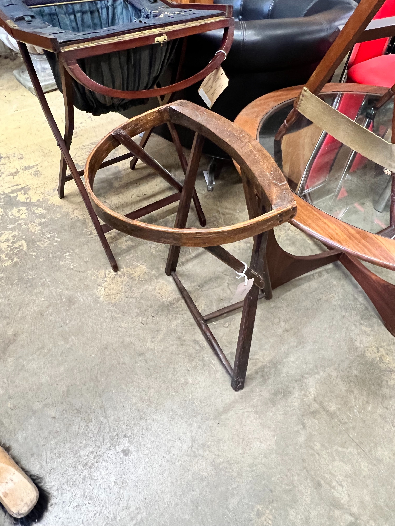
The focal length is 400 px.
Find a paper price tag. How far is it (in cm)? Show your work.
Position in the image: (213, 86)
Edges: (204, 101), (223, 69)
Apparent size = √((223 - 204)² + (101 - 69)²) = 37 px
Real size ≈ 9.3 cm
Distance = focal length × real size / apparent size = 400 × 9.3 / 37 = 100.5 cm
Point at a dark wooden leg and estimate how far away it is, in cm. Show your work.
Position in the image: (65, 152)
Edges: (18, 42), (116, 271)
Apparent size = √((116 - 18)² + (271 - 42)²) = 249 px
Real size ≈ 69.5 cm
Distance = focal length × real size / apparent size = 400 × 69.5 / 249 = 111.6 cm
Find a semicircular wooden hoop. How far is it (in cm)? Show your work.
Position in the image: (233, 146)
Edges: (87, 160), (291, 193)
Apparent size = √((291 - 87)² + (193 - 160)²) = 207 px
Real size ≈ 36.3 cm
Distance = focal length × real size / apparent size = 400 × 36.3 / 207 = 70.1 cm
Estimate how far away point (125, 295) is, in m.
1.133
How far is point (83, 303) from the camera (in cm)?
111.4
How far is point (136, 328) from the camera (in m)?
1.063
